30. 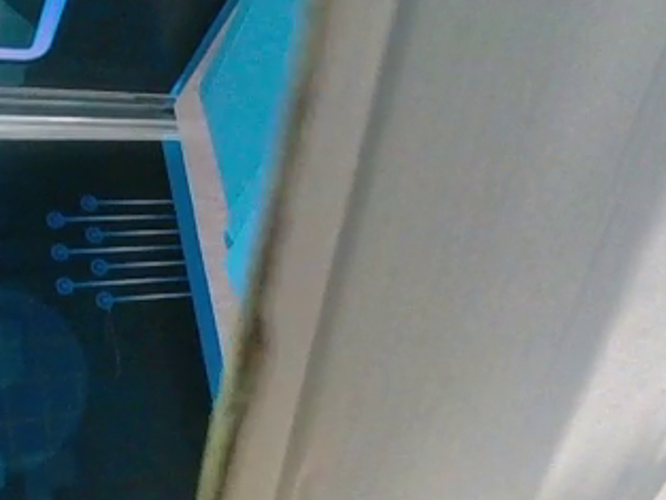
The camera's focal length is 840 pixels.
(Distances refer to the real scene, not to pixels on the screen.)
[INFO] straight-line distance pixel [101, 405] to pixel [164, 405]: 6.6 cm
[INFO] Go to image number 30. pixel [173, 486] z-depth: 81.1 cm
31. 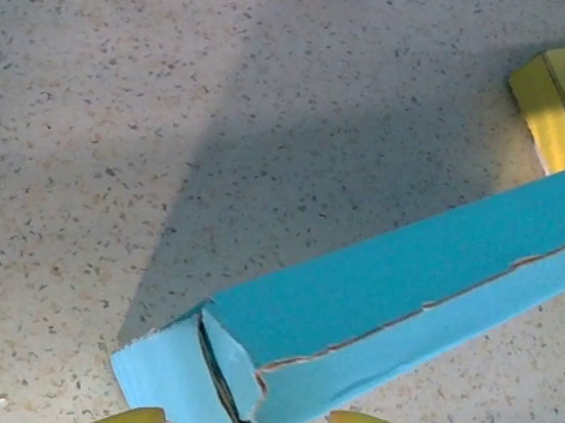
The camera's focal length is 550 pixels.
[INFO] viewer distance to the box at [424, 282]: 12.4 cm
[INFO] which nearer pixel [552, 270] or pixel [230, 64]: pixel [552, 270]
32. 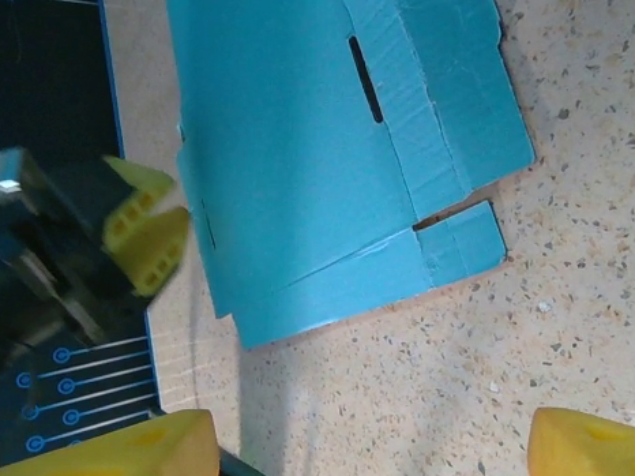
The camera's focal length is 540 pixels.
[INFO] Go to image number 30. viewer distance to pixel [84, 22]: 78.0 cm
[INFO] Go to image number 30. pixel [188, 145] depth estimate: 87.0 cm
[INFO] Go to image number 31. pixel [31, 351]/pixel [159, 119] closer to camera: pixel [31, 351]
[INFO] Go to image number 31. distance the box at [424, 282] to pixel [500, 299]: 2.2 cm
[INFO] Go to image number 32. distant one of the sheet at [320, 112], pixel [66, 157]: pixel [66, 157]
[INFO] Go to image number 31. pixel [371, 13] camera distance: 35.0 cm
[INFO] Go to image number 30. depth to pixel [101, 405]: 80.4 cm
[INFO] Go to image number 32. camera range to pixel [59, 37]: 68.0 cm
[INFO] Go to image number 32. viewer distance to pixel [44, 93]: 66.6 cm
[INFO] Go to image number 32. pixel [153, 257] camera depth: 34.2 cm
